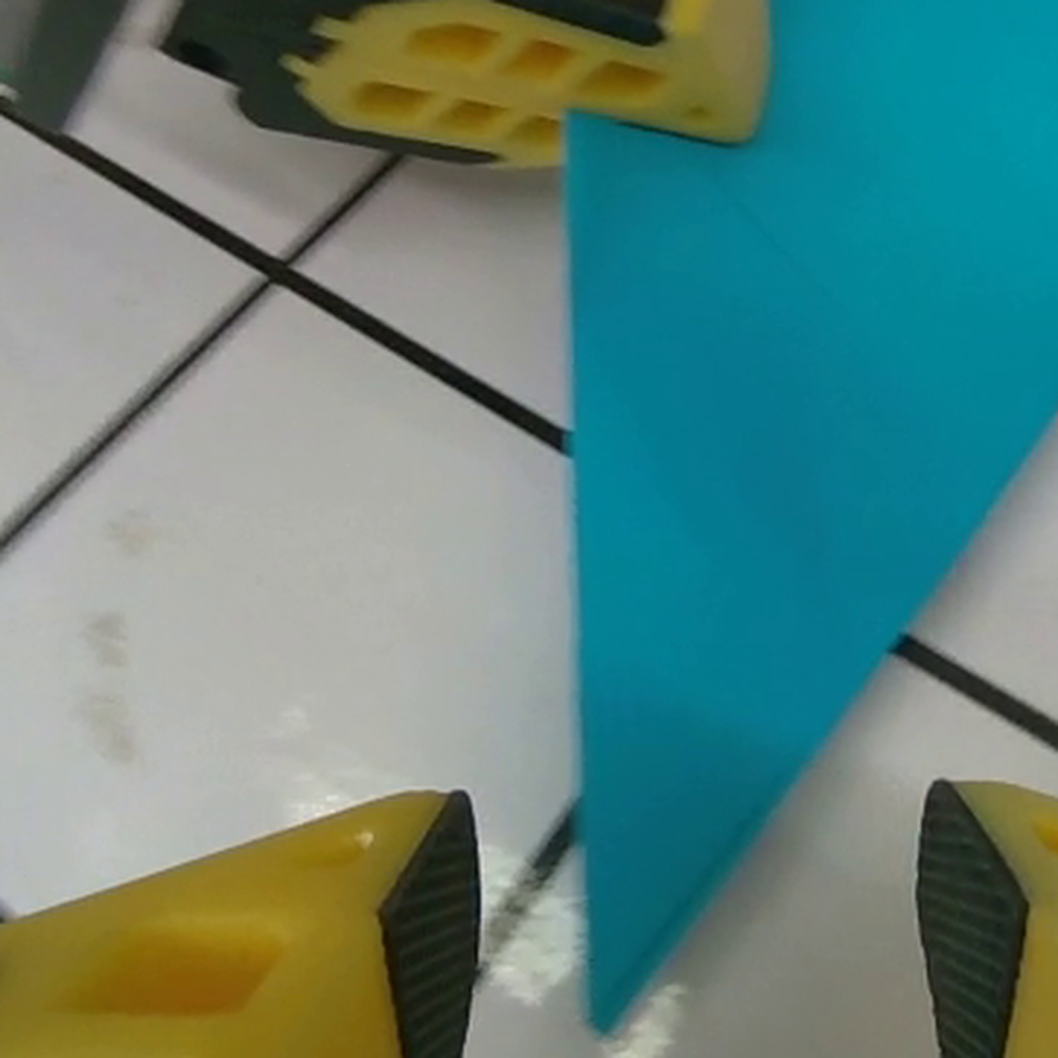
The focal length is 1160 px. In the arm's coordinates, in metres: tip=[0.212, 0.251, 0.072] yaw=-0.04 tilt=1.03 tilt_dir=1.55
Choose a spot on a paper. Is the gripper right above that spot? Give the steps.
Paper: at (881, 266)
Going straight down, the gripper lands at: (717, 957)
Gap right in the image ≈ 0.028 m
Gap up in the image ≈ 0.094 m
Image right, in the arm's axes = (cos(yaw), sin(yaw)) = (cos(-0.04), sin(-0.04)) = (0.999, -0.040)
Image up, in the arm's axes = (-sin(yaw), cos(yaw)) = (0.040, 0.999)
Move = gap right × image right + gap up × image up = 0.028 × (0.999, -0.040) + 0.094 × (0.040, 0.999) = (0.032, 0.093) m
New position = tip + move = (0.212, 0.251) + (0.032, 0.093) = (0.244, 0.344) m
Distance to move = √(0.032² + 0.093²) = 0.098 m
Lined up (within 0.02 m)? 0.098 ≥ 0.02, so no
